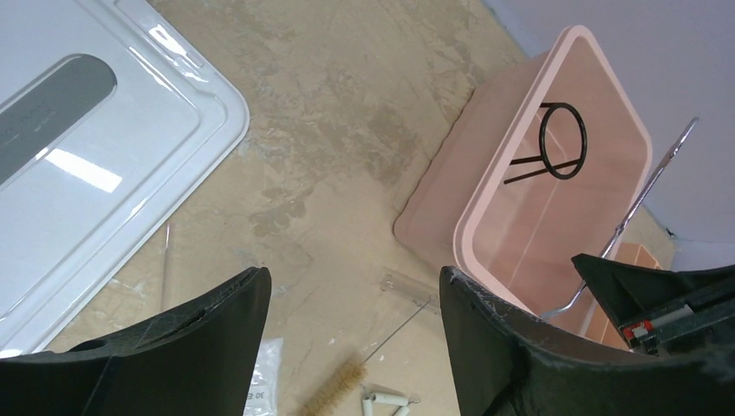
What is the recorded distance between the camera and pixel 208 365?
0.091 metres

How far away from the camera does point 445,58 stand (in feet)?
1.554

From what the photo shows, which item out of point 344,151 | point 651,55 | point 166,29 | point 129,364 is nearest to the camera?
point 129,364

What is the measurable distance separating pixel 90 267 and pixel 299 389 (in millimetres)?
225

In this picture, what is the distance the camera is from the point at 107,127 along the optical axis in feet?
0.931

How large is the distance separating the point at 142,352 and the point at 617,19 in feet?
1.935

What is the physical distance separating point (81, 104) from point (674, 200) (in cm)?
92.4

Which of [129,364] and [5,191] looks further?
[5,191]

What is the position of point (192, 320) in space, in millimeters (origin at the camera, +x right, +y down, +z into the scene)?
(-42, 26, 87)

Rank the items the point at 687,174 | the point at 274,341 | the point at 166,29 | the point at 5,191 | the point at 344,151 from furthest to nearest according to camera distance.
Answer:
the point at 687,174 → the point at 344,151 → the point at 274,341 → the point at 166,29 → the point at 5,191

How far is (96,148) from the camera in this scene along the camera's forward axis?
0.281 m

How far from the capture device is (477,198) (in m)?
0.315

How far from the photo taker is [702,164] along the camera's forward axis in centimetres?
60.8

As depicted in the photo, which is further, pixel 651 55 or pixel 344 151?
pixel 651 55

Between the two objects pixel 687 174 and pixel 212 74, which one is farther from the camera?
pixel 687 174

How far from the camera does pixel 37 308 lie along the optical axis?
0.269m

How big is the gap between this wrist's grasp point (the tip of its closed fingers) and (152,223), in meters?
0.236

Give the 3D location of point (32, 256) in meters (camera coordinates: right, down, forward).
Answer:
(-0.246, 0.032, 0.266)

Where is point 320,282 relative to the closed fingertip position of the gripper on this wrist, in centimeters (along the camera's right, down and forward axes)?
(-4.8, 5.0, 24.7)

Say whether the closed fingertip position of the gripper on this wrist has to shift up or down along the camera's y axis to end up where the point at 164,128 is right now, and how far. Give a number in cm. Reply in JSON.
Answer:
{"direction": "up", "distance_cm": 9.3}

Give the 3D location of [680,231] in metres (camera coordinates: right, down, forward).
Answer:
(0.676, 0.044, 0.809)

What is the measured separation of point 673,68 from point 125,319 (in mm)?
686

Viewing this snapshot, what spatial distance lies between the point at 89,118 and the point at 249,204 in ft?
0.456

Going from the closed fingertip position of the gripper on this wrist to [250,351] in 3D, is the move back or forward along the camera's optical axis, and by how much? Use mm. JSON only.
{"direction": "back", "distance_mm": 27}

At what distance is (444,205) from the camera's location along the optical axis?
368mm

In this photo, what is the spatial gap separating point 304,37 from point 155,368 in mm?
374

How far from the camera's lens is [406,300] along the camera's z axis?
0.453 m
